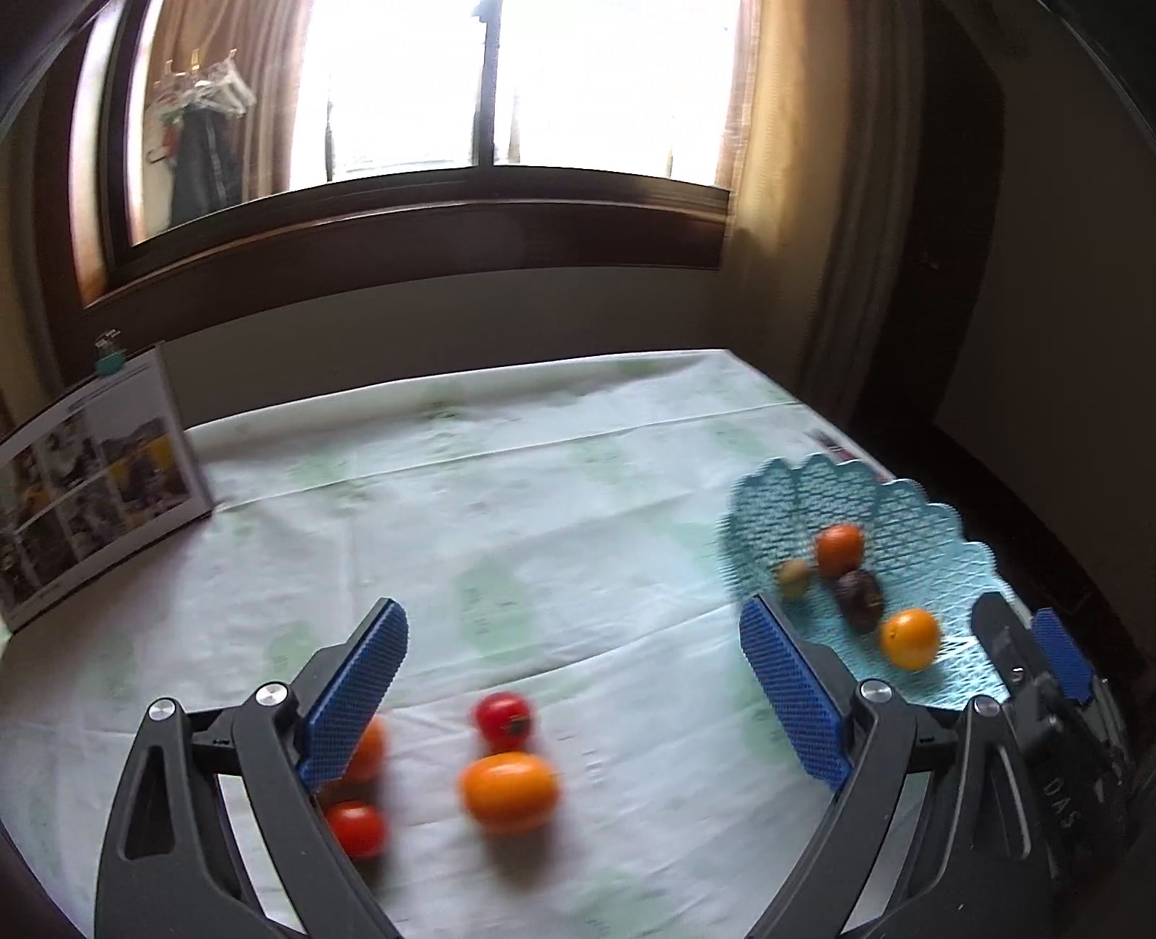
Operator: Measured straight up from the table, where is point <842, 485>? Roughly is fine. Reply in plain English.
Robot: It's 42 mm up.
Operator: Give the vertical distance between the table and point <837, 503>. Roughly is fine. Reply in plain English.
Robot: Its height is 31 mm.
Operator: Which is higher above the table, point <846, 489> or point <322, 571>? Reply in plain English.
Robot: Point <846, 489> is higher.
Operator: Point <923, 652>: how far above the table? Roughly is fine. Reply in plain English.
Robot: Its height is 33 mm.
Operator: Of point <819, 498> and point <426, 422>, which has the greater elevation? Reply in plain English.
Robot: Point <819, 498> is higher.
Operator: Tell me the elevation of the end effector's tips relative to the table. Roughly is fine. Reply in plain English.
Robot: The tips are 102 mm up.
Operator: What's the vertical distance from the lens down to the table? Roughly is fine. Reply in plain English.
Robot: It's 211 mm up.
